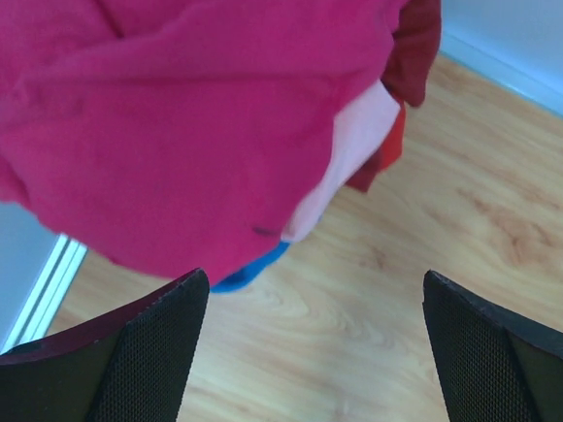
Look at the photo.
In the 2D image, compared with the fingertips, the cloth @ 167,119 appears higher.
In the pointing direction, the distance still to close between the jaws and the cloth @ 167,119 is 0.12 metres.
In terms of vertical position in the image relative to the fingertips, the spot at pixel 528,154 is further up.
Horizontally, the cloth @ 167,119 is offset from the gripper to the left.
